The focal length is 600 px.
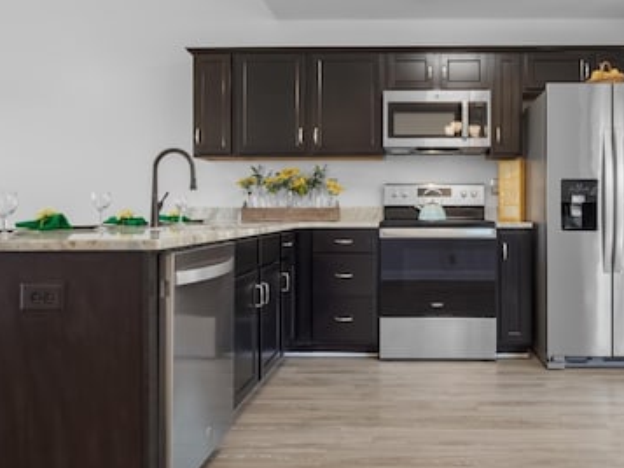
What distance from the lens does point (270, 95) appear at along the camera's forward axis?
430 centimetres

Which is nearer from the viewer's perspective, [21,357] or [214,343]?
[21,357]

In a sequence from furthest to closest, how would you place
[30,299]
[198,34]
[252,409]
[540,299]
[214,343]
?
[198,34]
[540,299]
[252,409]
[214,343]
[30,299]

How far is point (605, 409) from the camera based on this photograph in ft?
9.17

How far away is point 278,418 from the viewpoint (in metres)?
2.86

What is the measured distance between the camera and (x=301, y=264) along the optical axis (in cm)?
412

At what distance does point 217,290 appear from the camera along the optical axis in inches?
91.2

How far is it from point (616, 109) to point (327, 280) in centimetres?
216

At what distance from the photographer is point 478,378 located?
11.3 feet

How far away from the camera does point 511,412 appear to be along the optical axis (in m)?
2.80

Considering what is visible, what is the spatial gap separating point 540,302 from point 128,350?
283 cm

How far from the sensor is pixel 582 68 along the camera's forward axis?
13.1ft

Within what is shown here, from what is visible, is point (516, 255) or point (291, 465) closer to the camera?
point (291, 465)

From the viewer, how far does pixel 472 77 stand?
4.14 meters

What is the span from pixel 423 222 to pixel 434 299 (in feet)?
1.71

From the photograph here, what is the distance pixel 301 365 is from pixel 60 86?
113 inches

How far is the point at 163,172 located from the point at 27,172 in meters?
1.06

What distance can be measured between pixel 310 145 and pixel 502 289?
1678 millimetres

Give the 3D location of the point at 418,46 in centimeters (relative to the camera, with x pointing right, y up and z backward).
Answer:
(77, 135, -421)

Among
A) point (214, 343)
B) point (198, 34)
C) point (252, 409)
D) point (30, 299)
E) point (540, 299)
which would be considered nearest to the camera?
point (30, 299)

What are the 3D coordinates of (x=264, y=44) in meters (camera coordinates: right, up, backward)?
(-0.35, 1.46, -4.63)

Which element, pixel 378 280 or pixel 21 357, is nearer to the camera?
pixel 21 357

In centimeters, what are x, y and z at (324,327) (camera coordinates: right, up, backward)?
(9, -63, -410)
